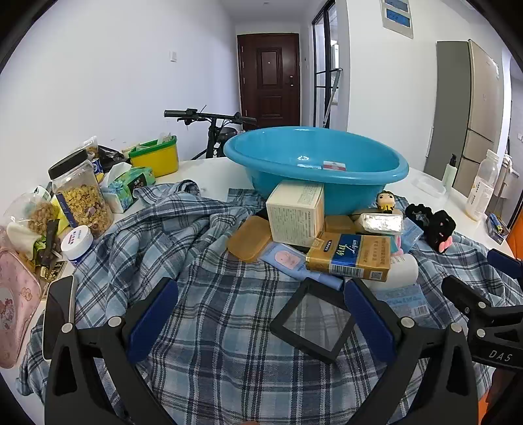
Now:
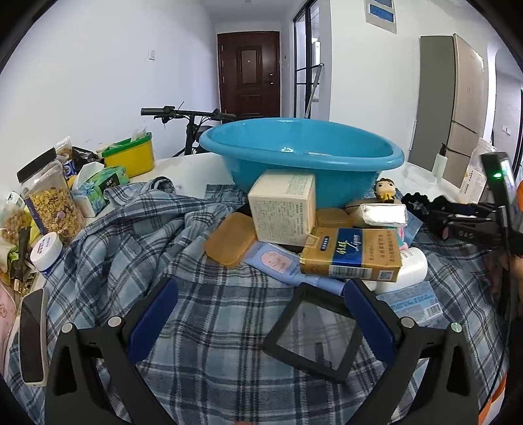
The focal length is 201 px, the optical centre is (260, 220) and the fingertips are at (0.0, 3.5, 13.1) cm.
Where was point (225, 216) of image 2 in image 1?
[245, 218]
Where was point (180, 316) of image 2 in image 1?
[204, 301]
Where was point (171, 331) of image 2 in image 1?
[195, 312]
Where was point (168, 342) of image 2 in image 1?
[192, 321]
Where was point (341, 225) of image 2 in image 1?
[344, 230]
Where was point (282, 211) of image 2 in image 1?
[293, 217]
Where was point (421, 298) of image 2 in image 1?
[410, 299]
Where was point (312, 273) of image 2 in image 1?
[315, 270]
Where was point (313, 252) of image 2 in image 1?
[317, 252]
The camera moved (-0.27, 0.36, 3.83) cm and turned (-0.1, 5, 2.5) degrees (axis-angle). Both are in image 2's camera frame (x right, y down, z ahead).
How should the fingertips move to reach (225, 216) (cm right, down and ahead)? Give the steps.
Match in image 1: (245, 218)
Lens distortion: small
Corrected for the turn = (245, 218) rotated by (0.1, -5, -2.5) degrees = (227, 219)
Parallax in y = 219 - 216 = 3 px, too small to triangulate
Estimated depth ≈ 24.2 cm
Right of the camera ≈ -4.4 cm
Down from the camera ≈ -0.5 cm
Offset = (right, down, depth) - fingertips = (-4.4, -0.5, 24.2) - (0.0, 3.5, 13.1) = (-4.4, -4.0, 11.1) cm
Is that point where the fingertips would close? no
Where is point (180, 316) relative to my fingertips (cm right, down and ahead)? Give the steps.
Match in image 1: (204, 301)
Lens distortion: too large to triangulate
Estimated depth ≈ 15.4 cm
Right of the camera ≈ -7.2 cm
Down from the camera ≈ 8.6 cm
Offset = (right, down, depth) - fingertips = (-7.2, 8.6, 15.4) - (0.0, 3.5, 13.1) = (-7.2, 5.1, 2.3) cm
Is that point where the fingertips would close? no
